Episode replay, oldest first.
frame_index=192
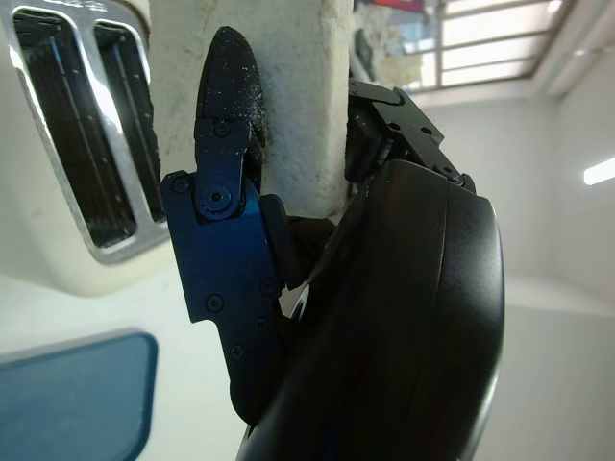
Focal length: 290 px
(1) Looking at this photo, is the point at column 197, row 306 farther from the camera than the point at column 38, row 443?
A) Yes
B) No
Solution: B)
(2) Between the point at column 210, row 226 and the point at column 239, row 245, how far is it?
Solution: 0.9 centimeters
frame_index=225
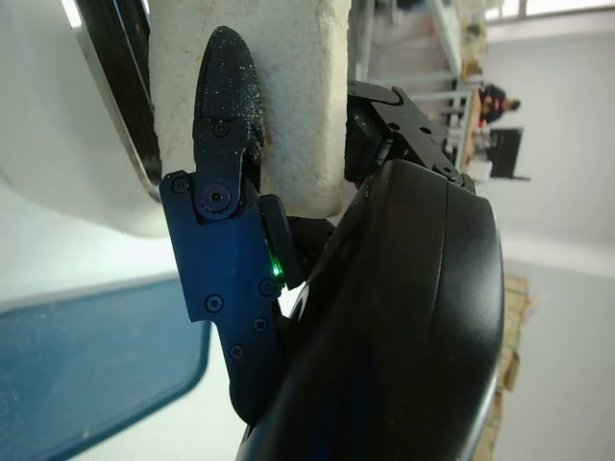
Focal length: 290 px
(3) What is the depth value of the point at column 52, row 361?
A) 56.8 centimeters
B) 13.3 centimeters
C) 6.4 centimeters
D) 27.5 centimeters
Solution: D)
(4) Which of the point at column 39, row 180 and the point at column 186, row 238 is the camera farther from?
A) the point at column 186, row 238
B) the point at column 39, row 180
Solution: B)
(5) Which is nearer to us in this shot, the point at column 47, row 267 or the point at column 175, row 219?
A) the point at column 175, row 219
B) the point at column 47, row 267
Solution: A)
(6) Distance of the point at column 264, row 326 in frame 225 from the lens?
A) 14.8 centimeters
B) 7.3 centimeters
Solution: B)
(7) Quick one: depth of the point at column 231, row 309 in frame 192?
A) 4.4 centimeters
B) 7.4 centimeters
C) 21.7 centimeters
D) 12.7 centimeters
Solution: B)
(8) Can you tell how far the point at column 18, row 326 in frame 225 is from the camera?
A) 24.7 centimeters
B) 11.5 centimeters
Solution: A)
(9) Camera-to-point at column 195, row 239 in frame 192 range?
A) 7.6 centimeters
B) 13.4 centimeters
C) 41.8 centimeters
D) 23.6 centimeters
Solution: A)
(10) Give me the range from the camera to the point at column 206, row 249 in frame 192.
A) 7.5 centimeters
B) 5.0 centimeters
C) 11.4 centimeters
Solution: A)
